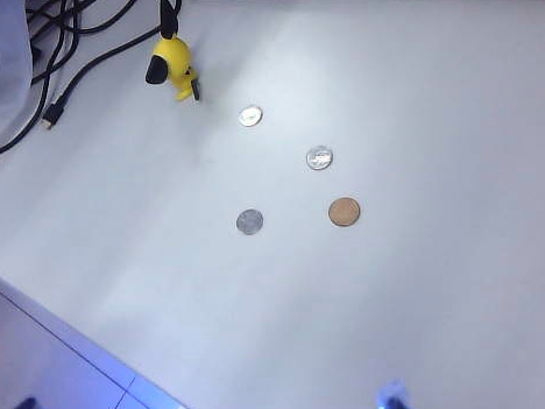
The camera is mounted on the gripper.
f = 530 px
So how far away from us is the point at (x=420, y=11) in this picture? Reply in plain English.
The point at (x=420, y=11) is at a depth of 397mm.
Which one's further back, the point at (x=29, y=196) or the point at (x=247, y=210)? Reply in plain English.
Ranking the point at (x=29, y=196) and the point at (x=247, y=210) by depth, the farther comes out as the point at (x=29, y=196).
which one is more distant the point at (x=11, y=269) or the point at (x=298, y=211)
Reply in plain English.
Of the point at (x=11, y=269) and the point at (x=298, y=211), the more remote from the camera is the point at (x=11, y=269).
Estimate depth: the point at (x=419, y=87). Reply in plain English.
The photo places the point at (x=419, y=87) at a depth of 366mm.
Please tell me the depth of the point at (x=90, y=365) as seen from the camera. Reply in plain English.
The photo places the point at (x=90, y=365) at a depth of 1182mm.
